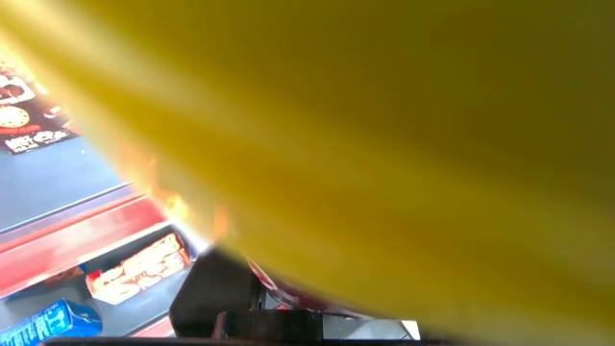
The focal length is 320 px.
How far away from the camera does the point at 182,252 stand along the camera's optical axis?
1.709 feet

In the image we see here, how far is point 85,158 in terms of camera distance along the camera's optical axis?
0.852ft

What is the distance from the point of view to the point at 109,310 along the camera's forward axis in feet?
1.60

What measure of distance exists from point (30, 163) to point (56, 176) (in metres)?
0.03

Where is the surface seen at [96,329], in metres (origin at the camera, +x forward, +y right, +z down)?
(0.462, -0.313, 0.226)

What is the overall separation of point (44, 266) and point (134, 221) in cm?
7.0

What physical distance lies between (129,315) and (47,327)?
10.5 centimetres

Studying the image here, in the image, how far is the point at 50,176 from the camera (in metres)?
0.25

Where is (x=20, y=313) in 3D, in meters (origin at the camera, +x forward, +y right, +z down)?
(0.437, -0.402, 0.192)

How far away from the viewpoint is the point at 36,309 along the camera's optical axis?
0.45 m

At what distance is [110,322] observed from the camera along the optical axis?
1.591ft

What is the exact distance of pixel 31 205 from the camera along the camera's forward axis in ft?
0.76

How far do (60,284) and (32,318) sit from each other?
0.06 metres

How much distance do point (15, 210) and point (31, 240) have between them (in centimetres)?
2.7

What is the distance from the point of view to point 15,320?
42.8 cm

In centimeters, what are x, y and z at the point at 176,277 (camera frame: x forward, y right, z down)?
(53.9, -22.5, 17.2)

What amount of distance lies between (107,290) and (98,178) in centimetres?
31.0

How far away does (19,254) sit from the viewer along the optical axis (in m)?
0.23
